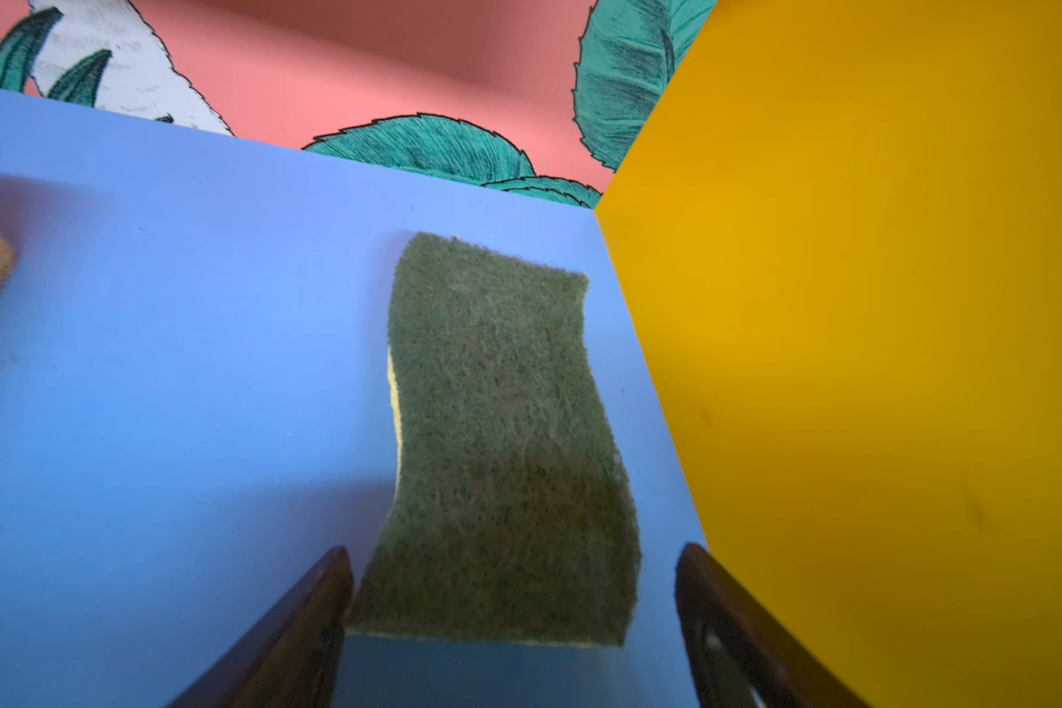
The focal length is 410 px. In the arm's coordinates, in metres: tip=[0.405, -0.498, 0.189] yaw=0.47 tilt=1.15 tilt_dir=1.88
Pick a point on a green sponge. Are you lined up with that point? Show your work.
Green sponge: pixel (508, 556)
Going straight down, the gripper lands at: (507, 569)
Gap right in the image ≈ 0.000 m
Gap up in the image ≈ 0.002 m
Image right, in the arm's axes = (cos(yaw), sin(yaw)) = (cos(0.47), sin(0.47)) = (0.892, 0.453)
Image up, in the arm's axes = (-sin(yaw), cos(yaw)) = (-0.453, 0.892)
Move = gap right · image right + gap up · image up = 0.000 · (0.892, 0.453) + 0.002 · (-0.453, 0.892) = (-0.001, 0.002) m
Target = tip + move = (0.405, -0.498) + (-0.001, 0.002) = (0.404, -0.496) m
Length of the move = √((-0.001)² + 0.002²) = 0.002 m
Lined up (within 0.02 m)? 0.002 < 0.02, so yes
